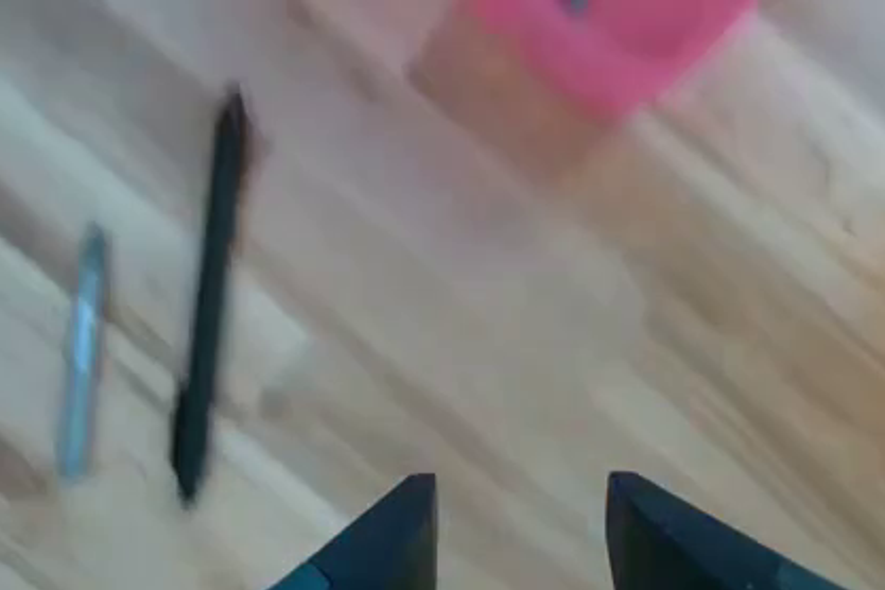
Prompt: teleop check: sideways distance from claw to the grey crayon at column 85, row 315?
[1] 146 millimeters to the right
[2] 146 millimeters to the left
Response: 2

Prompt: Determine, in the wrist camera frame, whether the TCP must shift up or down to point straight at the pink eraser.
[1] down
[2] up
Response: 2

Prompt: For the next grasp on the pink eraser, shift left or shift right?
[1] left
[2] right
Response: 2

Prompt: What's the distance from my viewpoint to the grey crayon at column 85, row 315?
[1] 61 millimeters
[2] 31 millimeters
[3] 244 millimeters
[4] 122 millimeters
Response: 3

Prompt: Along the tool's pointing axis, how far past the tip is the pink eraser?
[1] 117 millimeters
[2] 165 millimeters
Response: 2

